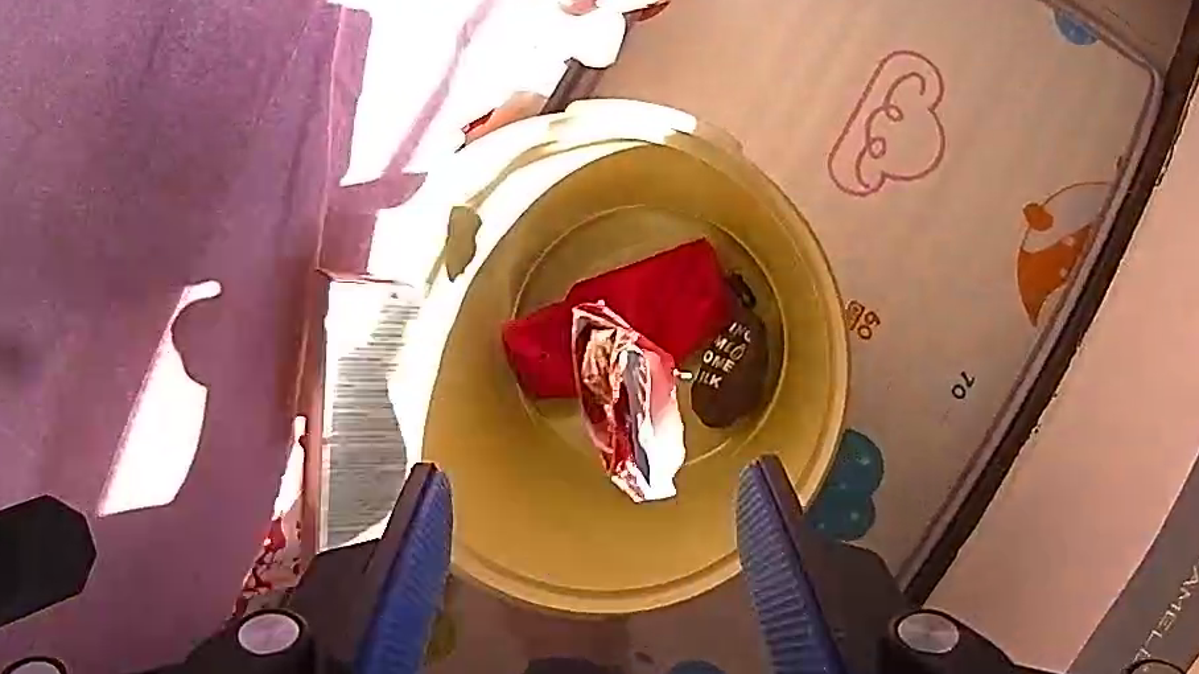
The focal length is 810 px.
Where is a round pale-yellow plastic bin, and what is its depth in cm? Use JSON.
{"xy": [543, 501], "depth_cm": 57.6}
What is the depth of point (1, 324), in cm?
24.2
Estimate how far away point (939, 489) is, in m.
0.645
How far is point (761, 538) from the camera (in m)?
0.105
